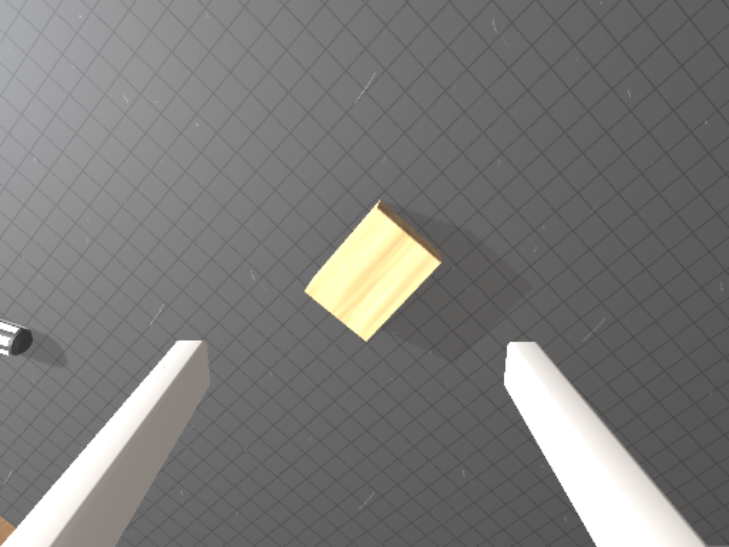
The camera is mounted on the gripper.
From the camera, how far is the block at column 373, row 271? The depth at the block at column 373, row 271 is 27.1cm.
Which one is closer to the lens, pixel column 190, row 17 or pixel column 291, row 439, in this image? The nearer to the camera, of pixel column 190, row 17 and pixel column 291, row 439, is pixel column 190, row 17.
What's the distance to pixel column 711, row 56 from the camera position? From the viewpoint of this photo, pixel column 711, row 56 is 24.7cm away.
Taking 12cm as the threshold, is pixel column 701, row 170 beyond it from the camera? Reply YES or NO. YES
